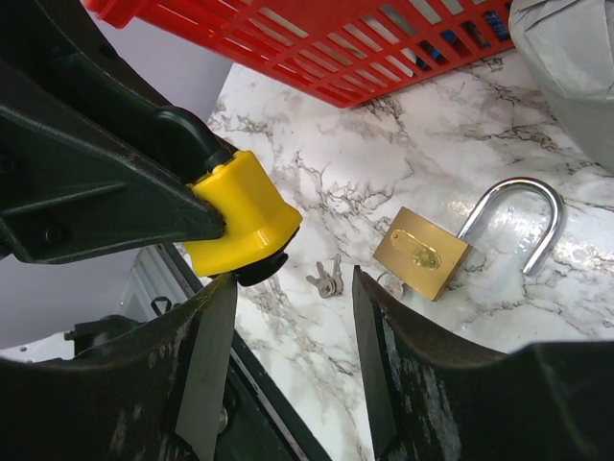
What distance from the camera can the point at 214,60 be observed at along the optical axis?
1.993 ft

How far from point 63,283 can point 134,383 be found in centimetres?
69.4

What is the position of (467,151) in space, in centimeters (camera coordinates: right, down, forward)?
(12.6, -6.5, 29.8)

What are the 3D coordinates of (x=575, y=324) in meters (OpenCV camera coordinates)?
(0.162, 0.056, 0.228)

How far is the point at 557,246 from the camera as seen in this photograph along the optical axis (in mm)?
242

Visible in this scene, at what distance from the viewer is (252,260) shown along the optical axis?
0.14m

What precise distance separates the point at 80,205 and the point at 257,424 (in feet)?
1.09

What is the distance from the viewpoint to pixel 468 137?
0.30 meters

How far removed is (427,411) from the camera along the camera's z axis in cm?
5.7

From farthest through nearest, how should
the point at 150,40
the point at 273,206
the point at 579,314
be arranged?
the point at 150,40, the point at 579,314, the point at 273,206

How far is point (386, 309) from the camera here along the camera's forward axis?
0.334 feet

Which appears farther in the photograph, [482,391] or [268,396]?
[268,396]

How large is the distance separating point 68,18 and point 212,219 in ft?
0.33

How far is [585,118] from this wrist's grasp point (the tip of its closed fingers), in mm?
153

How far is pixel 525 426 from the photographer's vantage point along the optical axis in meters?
0.04

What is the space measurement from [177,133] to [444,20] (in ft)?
0.70

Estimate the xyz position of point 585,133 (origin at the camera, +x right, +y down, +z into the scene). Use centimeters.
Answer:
(14.6, -5.2, 19.6)

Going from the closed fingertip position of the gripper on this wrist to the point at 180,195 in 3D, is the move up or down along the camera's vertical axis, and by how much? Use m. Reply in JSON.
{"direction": "up", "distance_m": 0.032}

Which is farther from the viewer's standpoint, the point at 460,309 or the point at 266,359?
the point at 266,359

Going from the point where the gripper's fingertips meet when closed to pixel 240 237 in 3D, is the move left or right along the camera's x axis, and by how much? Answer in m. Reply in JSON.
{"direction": "left", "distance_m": 0.018}

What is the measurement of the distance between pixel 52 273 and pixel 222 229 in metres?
0.63

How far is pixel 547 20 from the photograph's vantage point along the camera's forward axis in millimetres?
160

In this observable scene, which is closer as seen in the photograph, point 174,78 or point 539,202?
point 539,202

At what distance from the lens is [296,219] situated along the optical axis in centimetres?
14.3

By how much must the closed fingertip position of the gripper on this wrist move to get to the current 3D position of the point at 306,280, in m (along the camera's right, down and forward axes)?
(0.003, 0.030, 0.240)

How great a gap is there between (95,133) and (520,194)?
26.1cm

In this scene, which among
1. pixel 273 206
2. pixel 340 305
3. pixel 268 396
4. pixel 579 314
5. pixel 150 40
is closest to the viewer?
pixel 273 206
